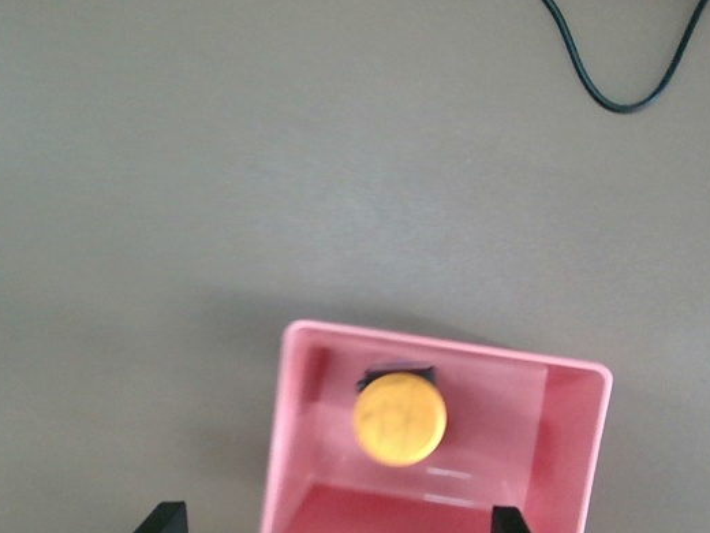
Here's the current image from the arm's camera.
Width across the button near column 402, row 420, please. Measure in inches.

About 1.6 in across.

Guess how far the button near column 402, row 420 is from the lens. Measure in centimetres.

22.4 cm, roughly.

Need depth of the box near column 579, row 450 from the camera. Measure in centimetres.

About 24.9 cm from the camera.

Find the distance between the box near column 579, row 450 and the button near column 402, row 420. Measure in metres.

Looks like 0.091 m.

